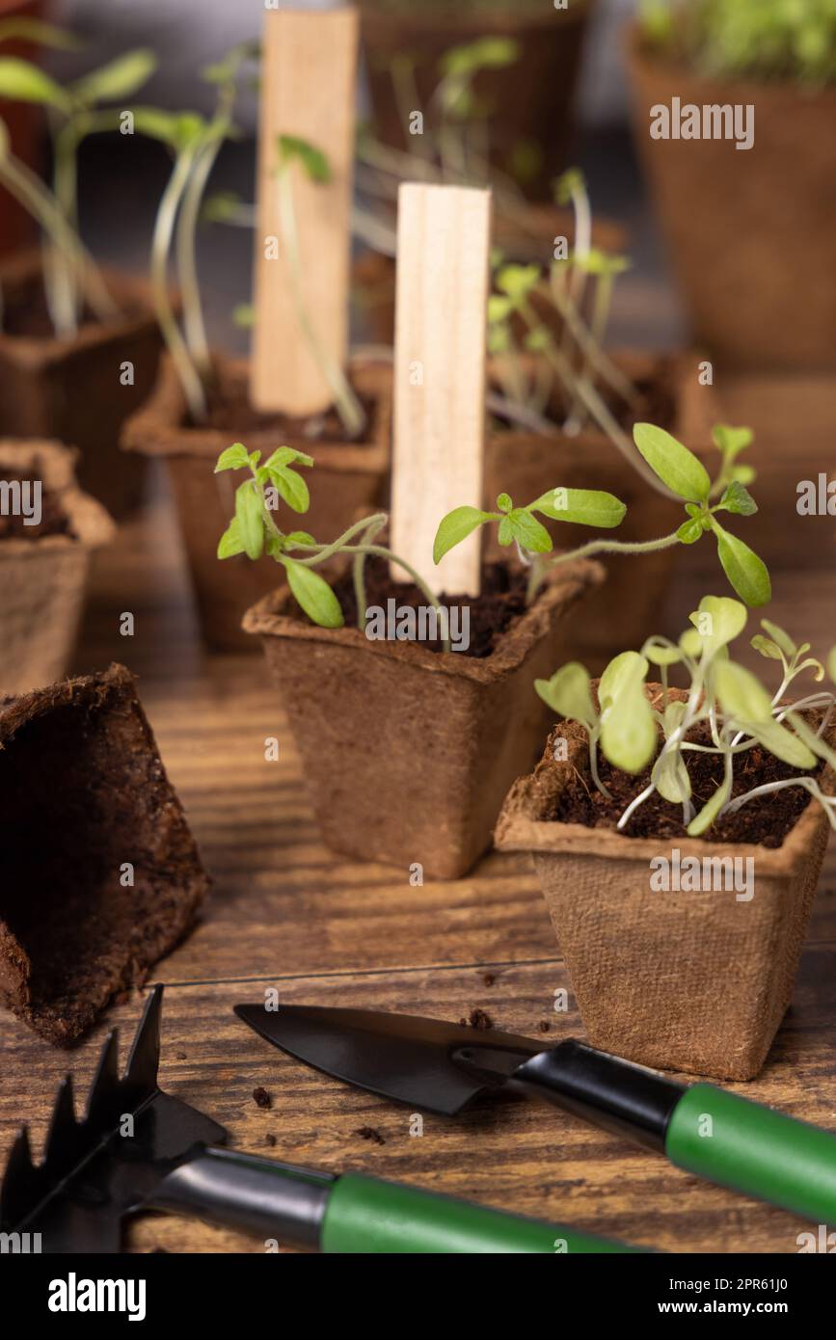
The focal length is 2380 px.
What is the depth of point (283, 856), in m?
0.521
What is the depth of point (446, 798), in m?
0.501
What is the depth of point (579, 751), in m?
0.460
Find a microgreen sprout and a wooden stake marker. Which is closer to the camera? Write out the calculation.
Microgreen sprout: at (611, 515), depth ~ 44.1 cm
Wooden stake marker: at (440, 377), depth ~ 50.9 cm
Depths: 44.1 < 50.9
Closer: microgreen sprout
